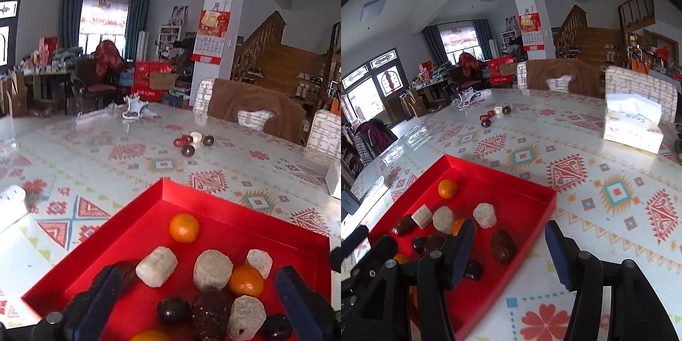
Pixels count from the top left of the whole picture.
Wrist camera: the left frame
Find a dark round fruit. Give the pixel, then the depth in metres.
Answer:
(173, 310), 0.160 metres

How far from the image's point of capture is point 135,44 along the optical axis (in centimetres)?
628.0

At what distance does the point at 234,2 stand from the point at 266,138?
2.351 meters

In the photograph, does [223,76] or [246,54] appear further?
[246,54]

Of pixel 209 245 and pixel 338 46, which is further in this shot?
pixel 338 46

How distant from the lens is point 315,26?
3573 millimetres

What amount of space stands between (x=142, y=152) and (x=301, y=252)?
34.9 cm

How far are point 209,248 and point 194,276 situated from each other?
61 mm

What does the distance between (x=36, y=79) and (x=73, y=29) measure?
207.6 cm

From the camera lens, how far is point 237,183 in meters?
0.400

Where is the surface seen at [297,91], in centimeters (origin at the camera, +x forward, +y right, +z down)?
(297.9, 181.5, -122.9)

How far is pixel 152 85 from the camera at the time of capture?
2.704 metres

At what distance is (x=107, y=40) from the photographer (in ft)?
10.180

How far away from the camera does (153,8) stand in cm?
593.5

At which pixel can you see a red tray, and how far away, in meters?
(291, 231), 0.249 meters

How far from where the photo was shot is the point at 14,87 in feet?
10.702

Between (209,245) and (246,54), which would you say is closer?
(209,245)

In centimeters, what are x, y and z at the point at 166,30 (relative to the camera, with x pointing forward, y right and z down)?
(603.1, -23.7, -409.9)

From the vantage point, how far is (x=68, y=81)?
3253mm
